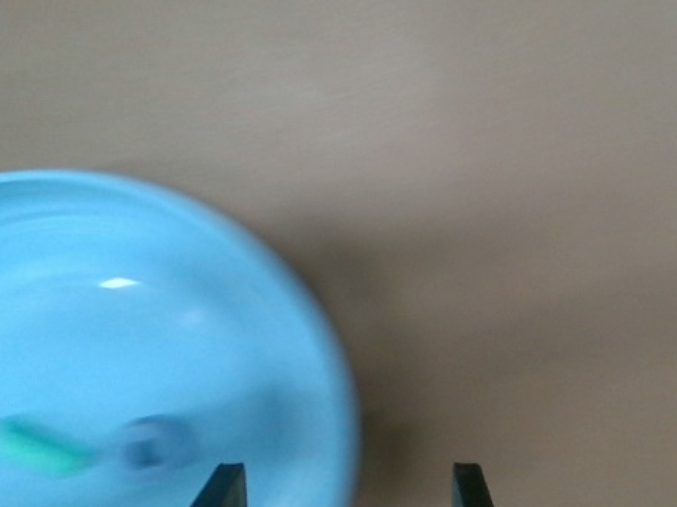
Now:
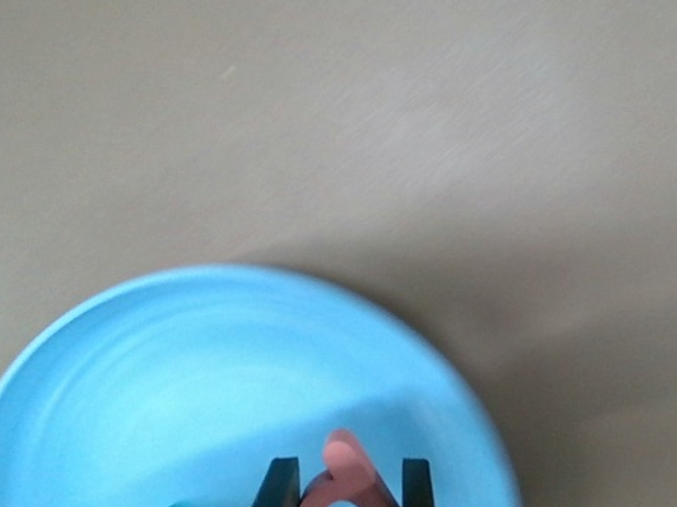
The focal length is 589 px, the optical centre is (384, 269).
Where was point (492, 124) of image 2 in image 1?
[345, 66]
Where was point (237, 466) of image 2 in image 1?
[76, 379]
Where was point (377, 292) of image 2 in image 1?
[228, 215]
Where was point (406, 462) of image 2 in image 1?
on the gripper
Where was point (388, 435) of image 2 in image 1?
[231, 349]
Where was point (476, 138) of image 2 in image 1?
[329, 77]
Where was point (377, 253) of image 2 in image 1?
[230, 177]
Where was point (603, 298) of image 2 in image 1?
[433, 233]
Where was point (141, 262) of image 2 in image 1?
out of view
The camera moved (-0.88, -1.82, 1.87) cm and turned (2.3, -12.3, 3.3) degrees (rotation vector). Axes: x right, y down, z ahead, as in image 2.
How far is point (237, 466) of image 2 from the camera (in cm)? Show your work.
Match in image 1: (76, 379)
Lens distortion: small
Without the rotation = (76, 379) rotated by (-2.3, 12.3, -3.3) degrees = (228, 407)
Parallax in y = 407 - 466 = -59 px
Pixels from centre = 407 - 269 = 138 px
Depth = (focal length * move down - pixels from centre * move ahead) / parallax = (589 * (-1.82) - 138 * 1.87) / (-59) = (-1071.98 - 258.06) / (-59) = -1330.04 / (-59) = 22.5 cm
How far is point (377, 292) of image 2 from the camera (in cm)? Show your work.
Match in image 1: (228, 215)
Lens distortion: small
Without the rotation = (228, 215) rotated by (-2.3, 12.3, -3.3) degrees = (356, 245)
Parallax in y = 245 - 292 = -47 px
Pixels from centre = 245 - 269 = -24 px
Depth = (focal length * move down - pixels from centre * move ahead) / parallax = (589 * (-1.82) - (-24) * 1.87) / (-47) = (-1071.98 - (-44.88)) / (-47) = -1027.1 / (-47) = 21.9 cm
